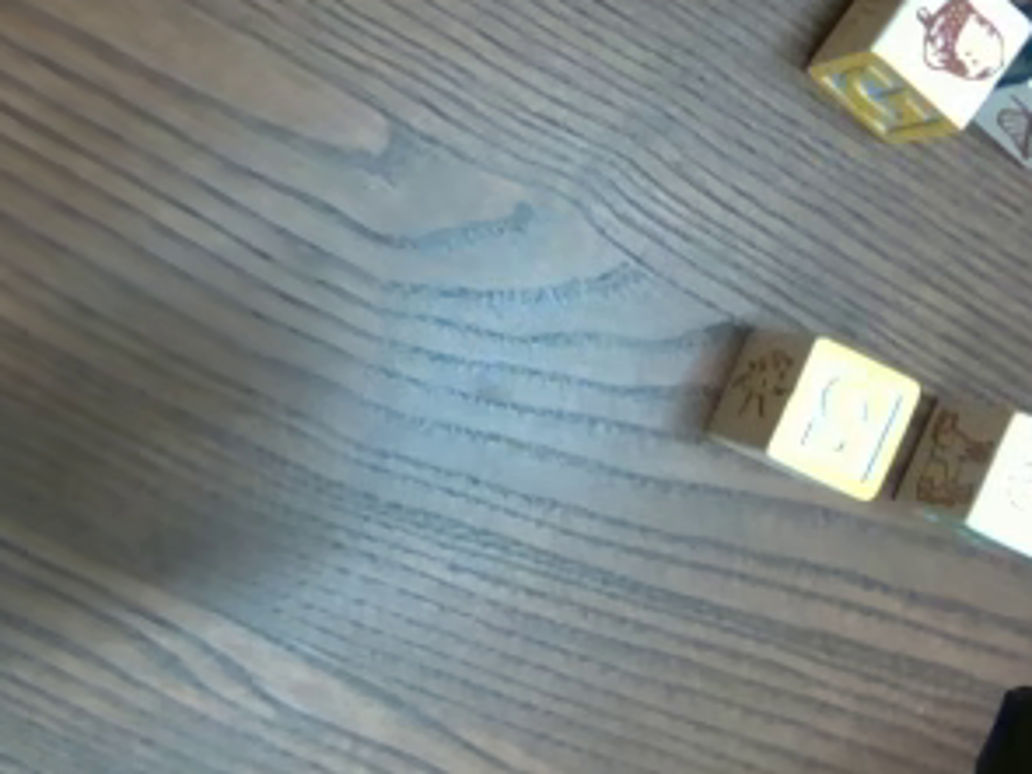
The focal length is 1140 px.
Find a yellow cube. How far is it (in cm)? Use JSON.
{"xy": [820, 411], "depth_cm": 26.1}
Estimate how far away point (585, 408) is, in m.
0.28
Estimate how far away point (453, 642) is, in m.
0.28
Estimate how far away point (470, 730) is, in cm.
28.5
